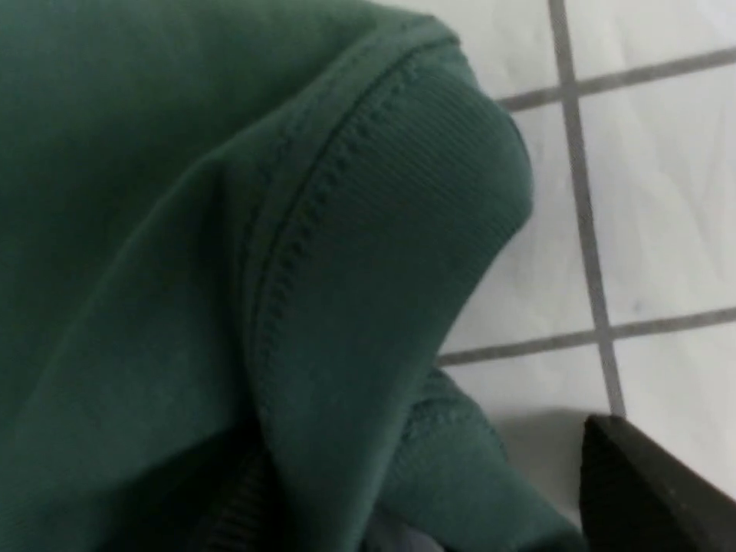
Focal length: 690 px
camera-to-point at x=673, y=415 distance (meters) = 0.119
3D dist the point at x=154, y=115 to the point at x=635, y=423 (meters) = 0.094
depth of the point at x=77, y=176 (meters) = 0.110
measured distance the point at x=520, y=103 to the point at x=709, y=63 (meters) = 0.029
the point at x=709, y=63 observed depth (meters) = 0.104
the point at x=520, y=103 depth (meters) = 0.112
range to the point at x=154, y=115 (meters) = 0.107
camera range to the point at x=63, y=162 (meters) = 0.110
